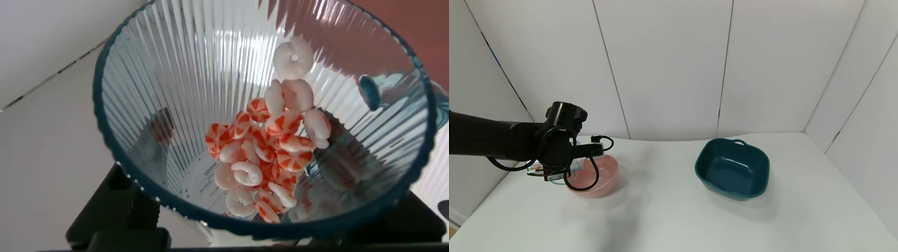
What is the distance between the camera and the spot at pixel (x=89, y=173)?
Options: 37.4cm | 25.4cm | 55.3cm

37.4cm

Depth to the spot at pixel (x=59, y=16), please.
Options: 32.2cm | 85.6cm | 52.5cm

32.2cm

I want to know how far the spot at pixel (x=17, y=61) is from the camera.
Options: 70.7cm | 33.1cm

33.1cm

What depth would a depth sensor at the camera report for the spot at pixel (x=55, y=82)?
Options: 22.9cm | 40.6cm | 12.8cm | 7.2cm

40.6cm

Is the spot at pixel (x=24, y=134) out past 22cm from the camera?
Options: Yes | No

Yes

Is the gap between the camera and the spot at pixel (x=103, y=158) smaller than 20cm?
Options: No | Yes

No

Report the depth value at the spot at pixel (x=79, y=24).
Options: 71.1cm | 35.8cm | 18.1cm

35.8cm

